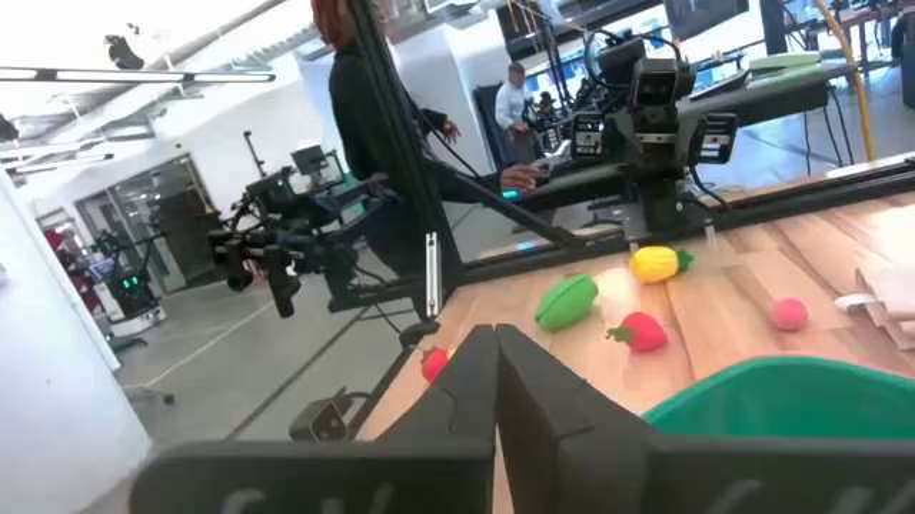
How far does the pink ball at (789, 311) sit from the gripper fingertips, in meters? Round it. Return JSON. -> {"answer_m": 0.42}
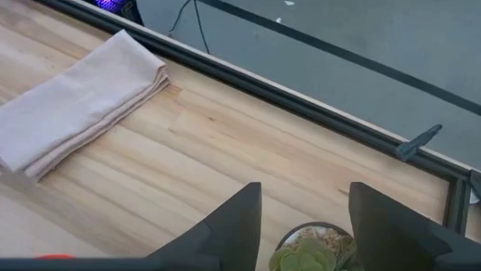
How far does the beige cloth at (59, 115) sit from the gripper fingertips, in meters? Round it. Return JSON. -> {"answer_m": 0.43}
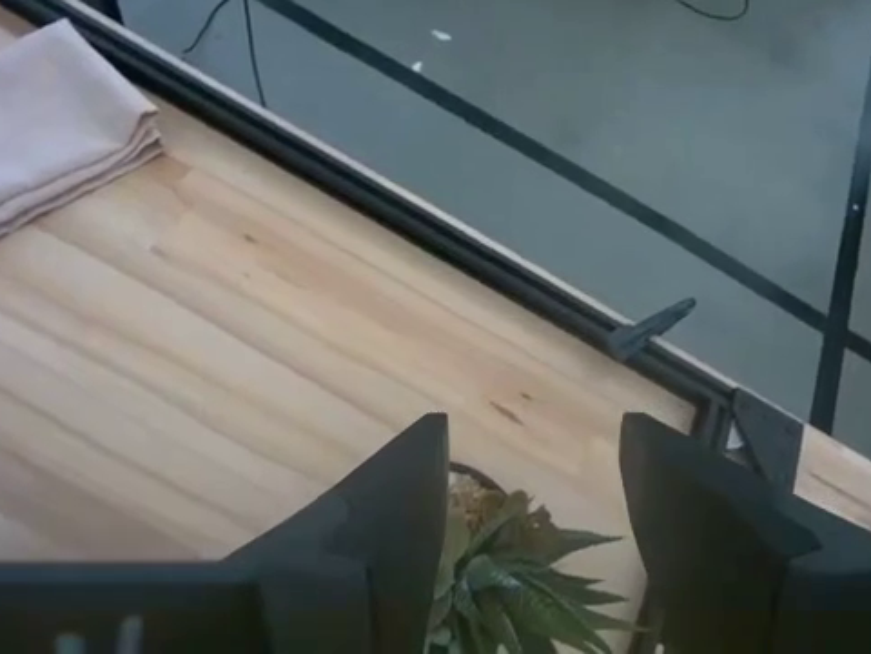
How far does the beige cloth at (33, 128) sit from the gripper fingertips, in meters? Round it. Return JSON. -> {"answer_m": 0.45}
